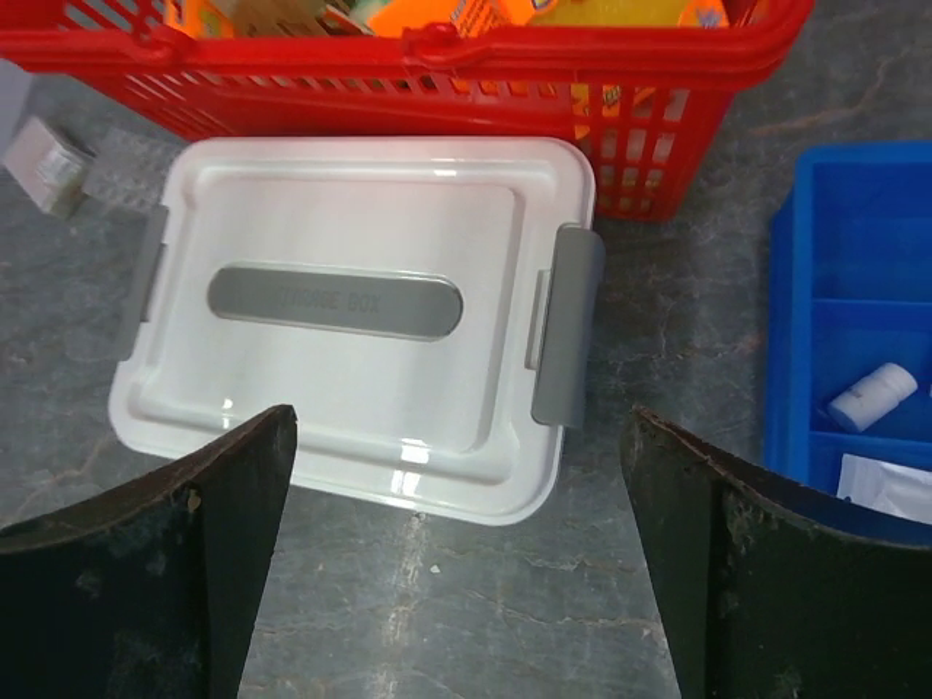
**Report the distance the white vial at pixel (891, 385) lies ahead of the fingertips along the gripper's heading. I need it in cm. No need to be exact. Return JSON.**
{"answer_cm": 12}

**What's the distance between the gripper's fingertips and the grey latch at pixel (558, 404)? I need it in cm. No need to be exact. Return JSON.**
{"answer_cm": 15}

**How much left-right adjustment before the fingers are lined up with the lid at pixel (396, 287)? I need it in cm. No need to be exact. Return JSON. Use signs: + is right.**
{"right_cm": -3}

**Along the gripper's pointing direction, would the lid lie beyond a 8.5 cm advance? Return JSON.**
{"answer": true}

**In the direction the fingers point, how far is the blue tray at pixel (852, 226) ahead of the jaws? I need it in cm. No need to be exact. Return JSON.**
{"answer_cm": 24}

